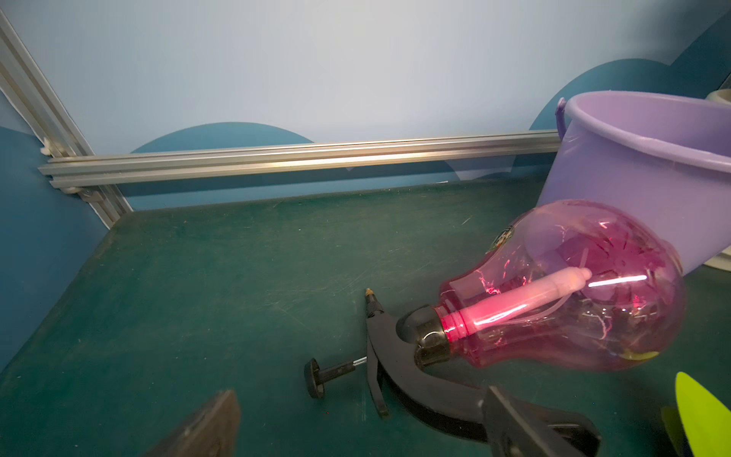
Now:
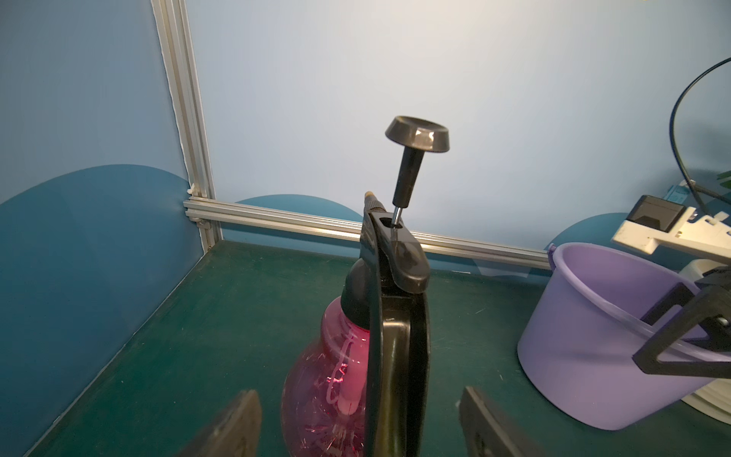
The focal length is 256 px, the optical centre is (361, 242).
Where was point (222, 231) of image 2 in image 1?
[126, 200]
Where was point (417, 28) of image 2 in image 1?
out of view
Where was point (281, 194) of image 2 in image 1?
[187, 130]
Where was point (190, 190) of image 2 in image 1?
[45, 149]
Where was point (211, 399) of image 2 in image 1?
[134, 423]
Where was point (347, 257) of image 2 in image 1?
[299, 196]
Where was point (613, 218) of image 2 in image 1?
[609, 71]
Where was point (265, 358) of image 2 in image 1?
[205, 347]
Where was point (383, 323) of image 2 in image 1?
moved
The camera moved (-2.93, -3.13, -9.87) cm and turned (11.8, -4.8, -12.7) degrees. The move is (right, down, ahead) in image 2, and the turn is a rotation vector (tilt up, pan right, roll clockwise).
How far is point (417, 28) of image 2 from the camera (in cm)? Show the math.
In image 1: out of view, so can't triangulate
Estimated depth ≈ 38.6 cm
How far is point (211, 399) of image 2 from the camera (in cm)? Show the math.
In image 1: (134, 423)
Lens distortion: small, but non-square pixels can throw off triangulation
Estimated depth ≈ 29.8 cm
